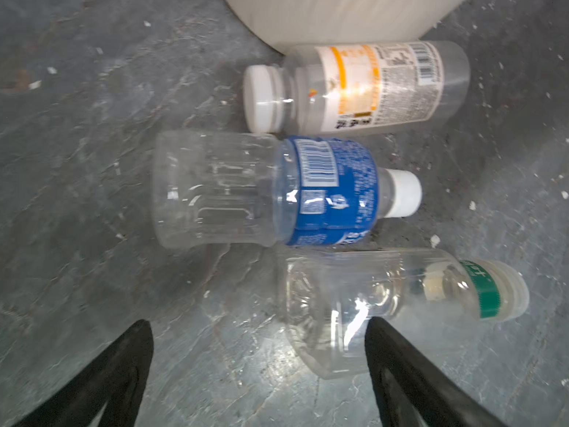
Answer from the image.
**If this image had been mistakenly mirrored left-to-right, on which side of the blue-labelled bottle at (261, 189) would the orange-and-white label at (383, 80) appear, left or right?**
Left.

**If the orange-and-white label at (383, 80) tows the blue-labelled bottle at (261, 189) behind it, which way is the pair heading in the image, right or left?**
Right.

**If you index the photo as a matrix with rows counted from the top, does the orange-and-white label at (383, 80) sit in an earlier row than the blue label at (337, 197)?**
Yes.

